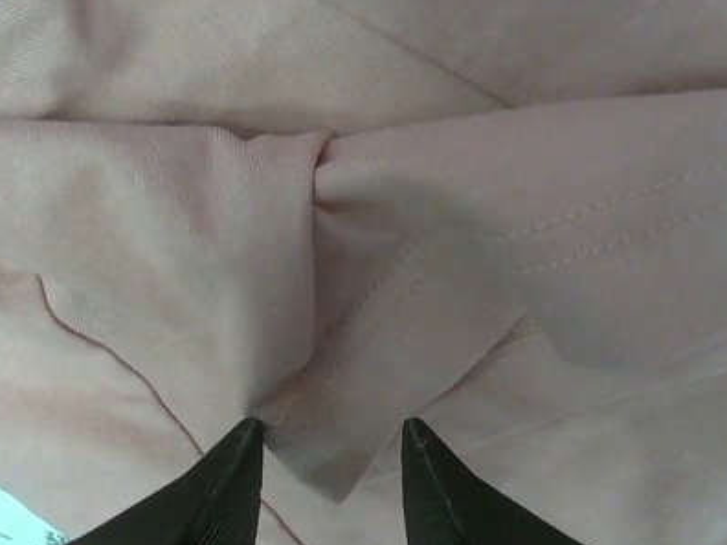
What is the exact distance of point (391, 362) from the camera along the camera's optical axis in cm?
14.6

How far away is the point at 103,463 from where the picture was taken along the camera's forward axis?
0.173 metres

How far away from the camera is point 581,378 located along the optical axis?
0.147 meters

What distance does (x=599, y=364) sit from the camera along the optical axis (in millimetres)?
122

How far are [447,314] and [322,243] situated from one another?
0.028 meters

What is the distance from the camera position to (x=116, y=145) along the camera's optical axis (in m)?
0.126

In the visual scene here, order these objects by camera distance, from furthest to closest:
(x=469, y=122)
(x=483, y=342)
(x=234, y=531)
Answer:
(x=483, y=342), (x=469, y=122), (x=234, y=531)

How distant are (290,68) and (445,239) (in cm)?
4.1

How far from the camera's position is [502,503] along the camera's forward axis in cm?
9.5

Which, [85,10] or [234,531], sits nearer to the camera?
[234,531]

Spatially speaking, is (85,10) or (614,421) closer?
(85,10)

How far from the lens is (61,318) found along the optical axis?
0.507 ft

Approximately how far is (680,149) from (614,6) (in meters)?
0.028

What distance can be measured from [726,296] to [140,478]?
135mm

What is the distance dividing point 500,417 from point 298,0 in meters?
0.091

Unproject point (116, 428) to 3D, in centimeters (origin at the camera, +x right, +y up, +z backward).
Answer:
(-6.0, -3.8, -17.0)

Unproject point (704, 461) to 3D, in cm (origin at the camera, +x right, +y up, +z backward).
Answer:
(7.2, -4.0, -15.1)

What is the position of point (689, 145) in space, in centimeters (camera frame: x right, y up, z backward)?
(4.9, 1.9, -11.1)

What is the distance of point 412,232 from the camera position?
0.134 m

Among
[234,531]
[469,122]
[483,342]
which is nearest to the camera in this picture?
[234,531]

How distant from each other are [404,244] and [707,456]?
0.260ft

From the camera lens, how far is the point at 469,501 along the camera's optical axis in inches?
3.73

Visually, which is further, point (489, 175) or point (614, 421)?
point (614, 421)
